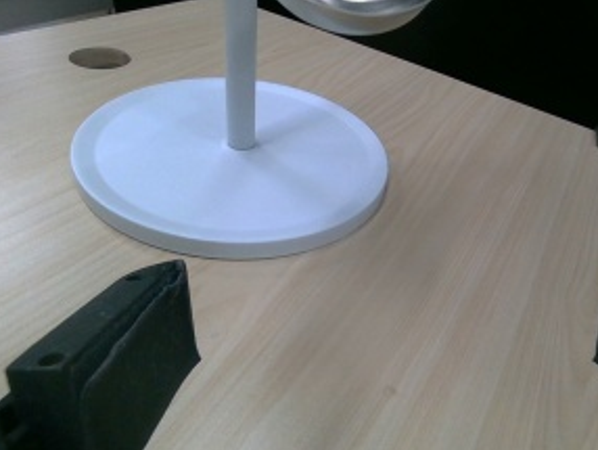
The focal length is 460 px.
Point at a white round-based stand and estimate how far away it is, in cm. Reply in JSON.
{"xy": [214, 201], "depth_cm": 26.6}
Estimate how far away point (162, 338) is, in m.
0.084
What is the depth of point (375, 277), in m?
0.259
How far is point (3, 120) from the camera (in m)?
0.309
